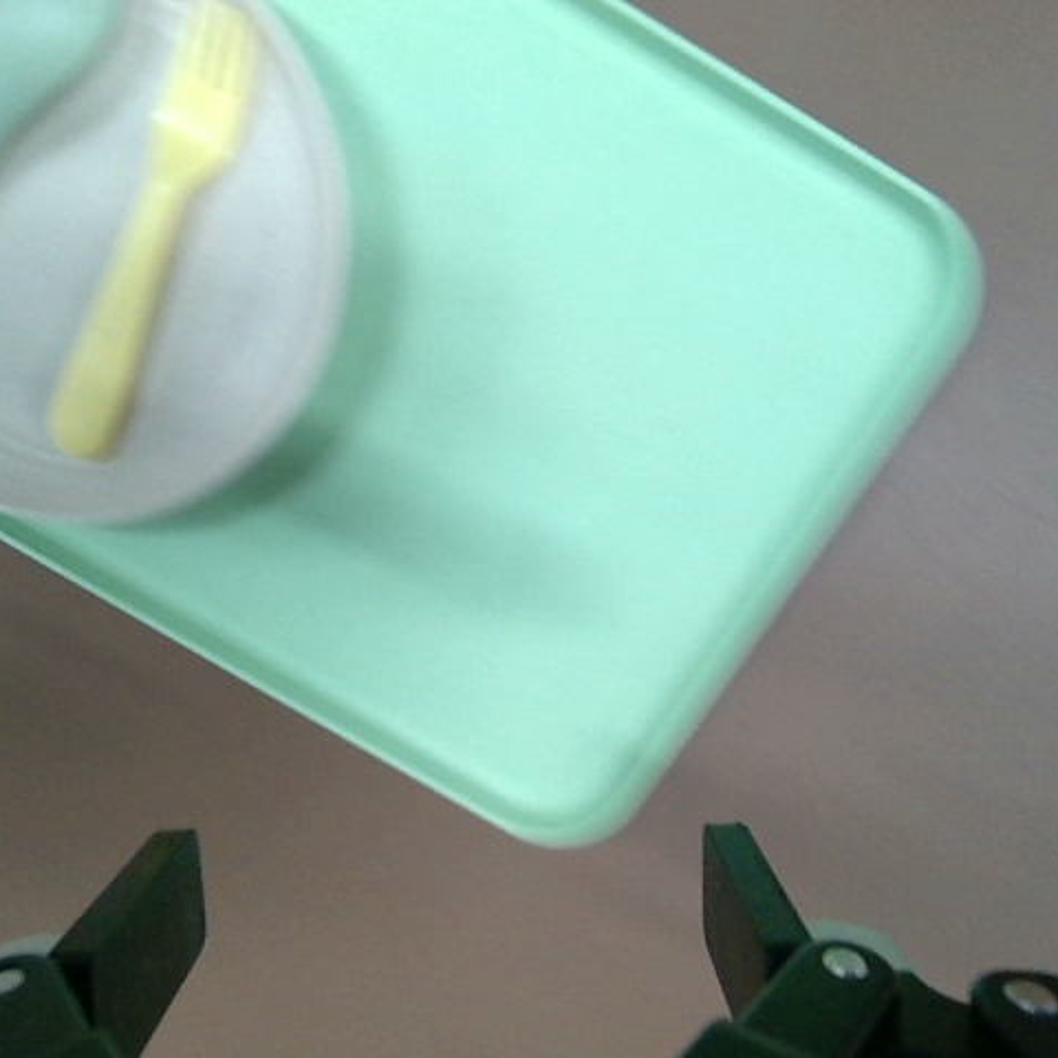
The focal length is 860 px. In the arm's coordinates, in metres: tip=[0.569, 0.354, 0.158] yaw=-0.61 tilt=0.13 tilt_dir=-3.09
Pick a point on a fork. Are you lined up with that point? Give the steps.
Fork: pixel (199, 122)
Where the gripper would land: (522, 606)
Error right in the image ~ -0.107 m
Error up in the image ~ 0.172 m
Image right, in the arm's axes = (cos(yaw), sin(yaw)) = (cos(-0.61), sin(-0.61)) = (0.820, -0.573)
Image up, in the arm's axes = (-sin(yaw), cos(yaw)) = (0.573, 0.820)
Move = error right * image right + error up * image up = -0.107 * (0.820, -0.573) + 0.172 * (0.573, 0.820) = (0.011, 0.202) m
Goal = tip + move = (0.569, 0.354) + (0.011, 0.202) = (0.580, 0.556) m
Length of the move = sqrt(0.011**2 + 0.202**2) = 0.202 m
Lined up (within 0.02 m)? 0.202 >= 0.02, so no
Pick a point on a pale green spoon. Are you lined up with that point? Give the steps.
Pale green spoon: pixel (31, 45)
Where the gripper would land: (522, 606)
Error right in the image ~ -0.151 m
Error up in the image ~ 0.192 m
Image right, in the arm's axes = (cos(yaw), sin(yaw)) = (cos(-0.61), sin(-0.61)) = (0.820, -0.573)
Image up, in the arm's axes = (-sin(yaw), cos(yaw)) = (0.573, 0.820)
Move = error right * image right + error up * image up = -0.151 * (0.820, -0.573) + 0.192 * (0.573, 0.820) = (-0.014, 0.244) m
Goal = tip + move = (0.569, 0.354) + (-0.014, 0.244) = (0.555, 0.598) m
Length of the move = sqrt((-0.014)**2 + 0.244**2) = 0.244 m
Lined up (within 0.02 m)? 0.244 >= 0.02, so no
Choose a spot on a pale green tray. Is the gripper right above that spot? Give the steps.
Pale green tray: pixel (653, 318)
Where the gripper would land: (522, 606)
Error right in the image ~ 0.047 m
Error up in the image ~ 0.105 m
Image right, in the arm's axes = (cos(yaw), sin(yaw)) = (cos(-0.61), sin(-0.61)) = (0.820, -0.573)
Image up, in the arm's axes = (-sin(yaw), cos(yaw)) = (0.573, 0.820)
Move = error right * image right + error up * image up = 0.047 * (0.820, -0.573) + 0.105 * (0.573, 0.820) = (0.099, 0.059) m
Goal = tip + move = (0.569, 0.354) + (0.099, 0.059) = (0.668, 0.413) m
Length of the move = sqrt(0.099**2 + 0.059**2) = 0.115 m
Lined up (within 0.02 m)? 0.115 >= 0.02, so no
